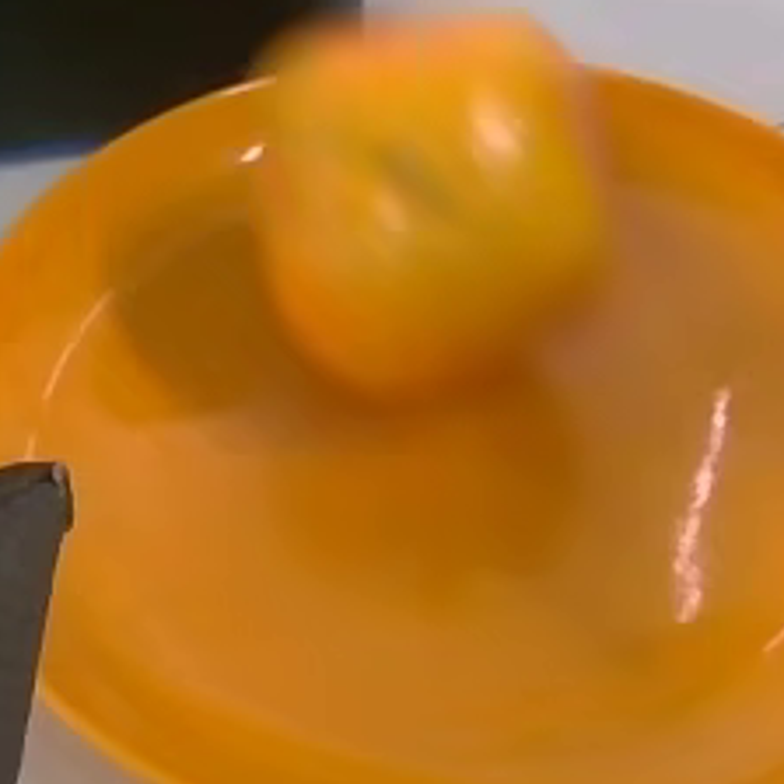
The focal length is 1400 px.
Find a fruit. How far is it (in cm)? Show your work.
Pixel: (428, 187)
Opposite edges: (256, 220), (602, 196)
Span in the image = sqrt((602 - 256)^2 + (220 - 196)^2) = 347 px
Physical span ≈ 6.2 cm
Depth = focal length * physical span / span in the image = 1400 * 6.2 / 347 = 25.0 cm
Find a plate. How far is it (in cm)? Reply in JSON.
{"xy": [614, 607], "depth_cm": 23.8}
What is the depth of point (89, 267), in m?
0.280
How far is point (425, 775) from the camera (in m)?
0.211
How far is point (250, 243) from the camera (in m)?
0.294
